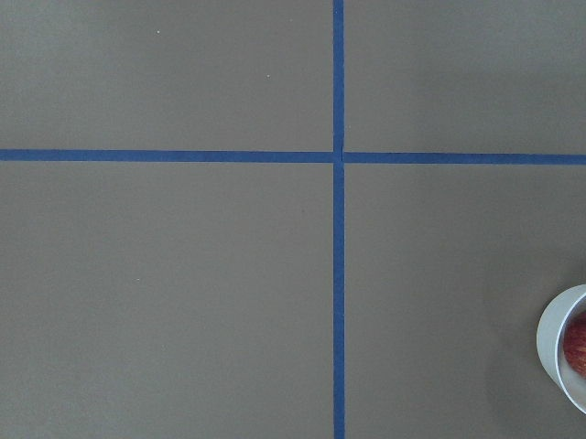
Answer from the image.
range to the point at column 275, row 390: 379 mm
camera range to the point at column 54, row 288: 371 mm
distance camera to the point at column 339, row 143: 384 mm
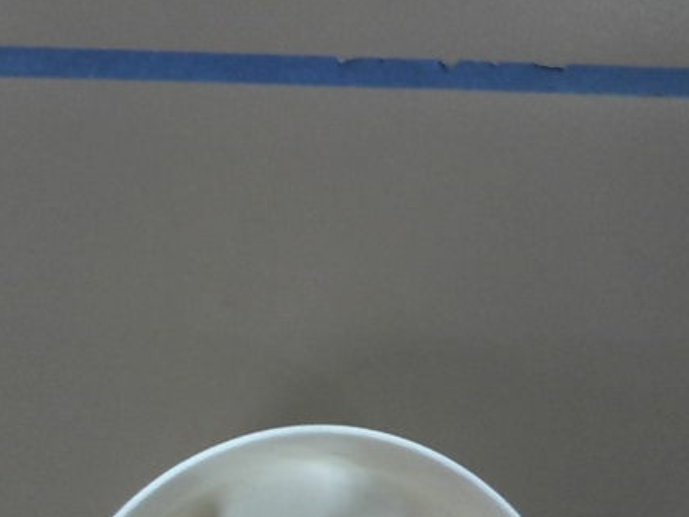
range to the point at column 180, row 485: 169 mm
camera range to the point at column 649, row 28: 242 mm
distance camera to the point at column 87, row 426: 206 mm
